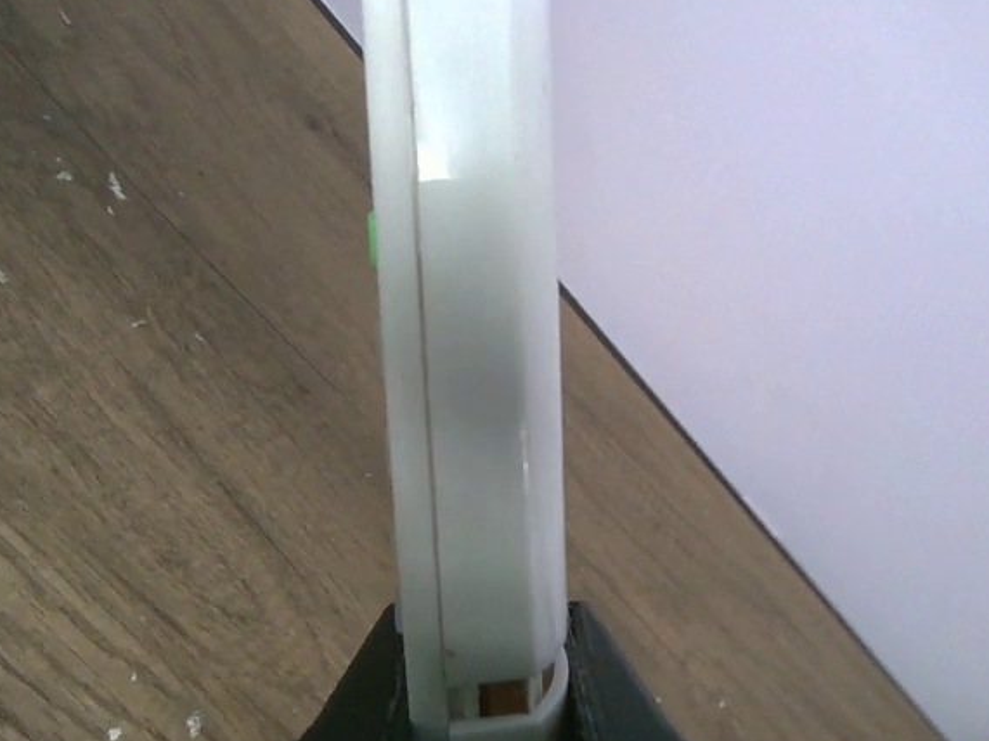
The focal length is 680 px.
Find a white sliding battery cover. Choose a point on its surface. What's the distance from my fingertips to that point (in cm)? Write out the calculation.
Where the fingertips would meet: pixel (522, 643), depth ≈ 9.5 cm
White sliding battery cover: pixel (454, 52), depth ≈ 5.3 cm
Forward = object depth - fingertip depth = 5.3 - 9.5 = -4.2 cm
Right of the fingertips ≈ -0.6 cm
Down from the fingertips ≈ -6.2 cm
Total distance = √(forward² + right² + down²) = √((-4.2)² + (-0.6)² + (-6.2)²) = 7.5 cm
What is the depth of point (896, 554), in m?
0.536
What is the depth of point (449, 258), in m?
0.055
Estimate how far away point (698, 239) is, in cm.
48.4
